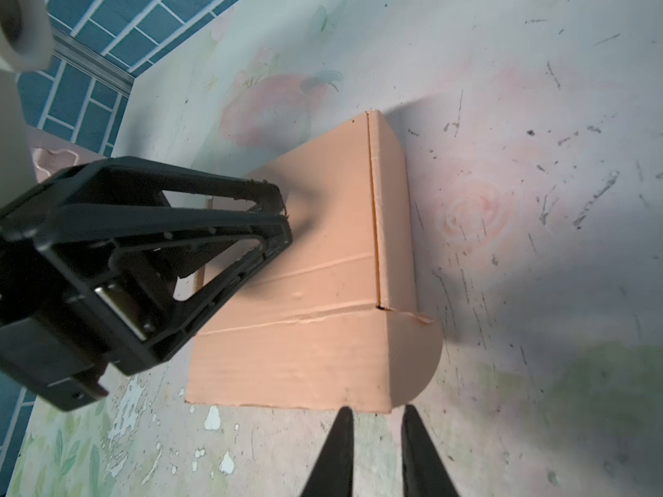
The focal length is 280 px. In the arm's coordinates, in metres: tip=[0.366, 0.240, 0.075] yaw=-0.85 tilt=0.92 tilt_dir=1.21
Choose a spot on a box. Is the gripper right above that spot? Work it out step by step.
Box: pixel (320, 337)
Where the gripper would land: (432, 398)
Gap right in the picture ~ -0.040 m
Gap up in the picture ~ 0.027 m
Picture right, in the arm's axes = (cos(yaw), sin(yaw)) = (cos(-0.85), sin(-0.85)) = (0.660, -0.751)
Picture up, in the arm's axes = (-sin(yaw), cos(yaw)) = (0.751, 0.660)
Move = gap right * picture right + gap up * picture up = -0.040 * (0.660, -0.751) + 0.027 * (0.751, 0.660) = (-0.006, 0.048) m
Target = tip + move = (0.366, 0.240) + (-0.006, 0.048) = (0.360, 0.288) m
Length of the move = sqrt((-0.006)**2 + 0.048**2) = 0.048 m
Lined up (within 0.02 m)? 0.048 >= 0.02, so no
